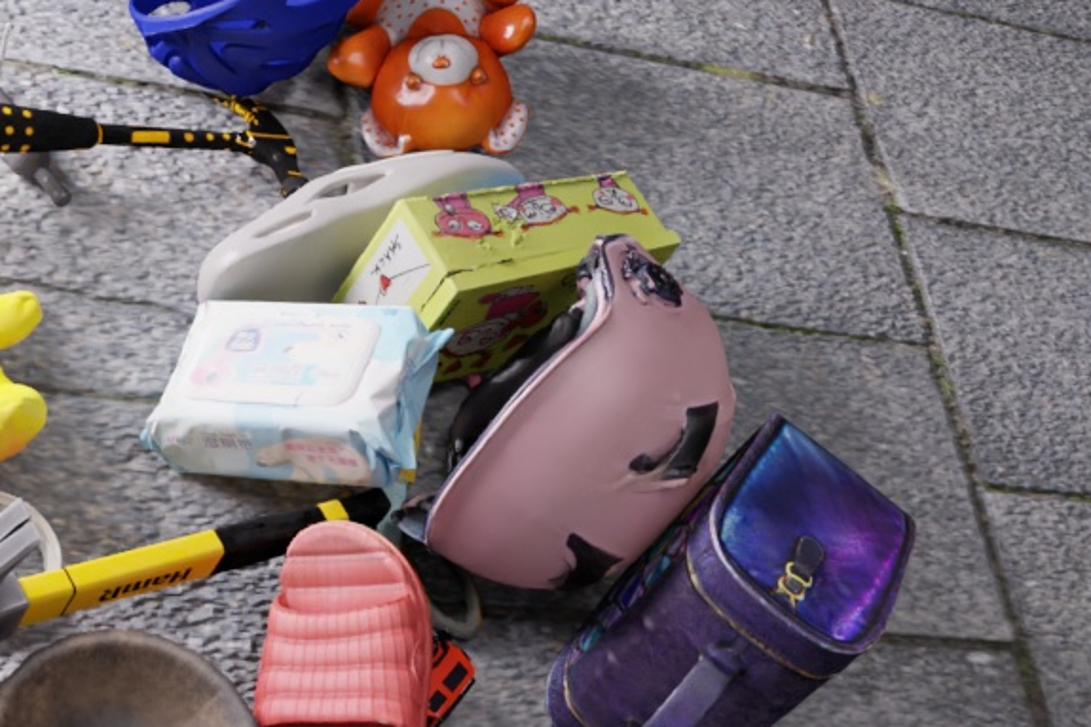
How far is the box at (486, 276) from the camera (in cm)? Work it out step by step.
Opposite edges: (335, 301), (677, 237)
Real span ≈ 24.0 cm
Apparent span = sqrt((677 - 335)^2 + (301 - 237)^2) = 348 px
Focal length ≈ 1740 px
Depth = focal length * real span / apparent span = 1740 * 24.0 / 348 = 120.0 cm
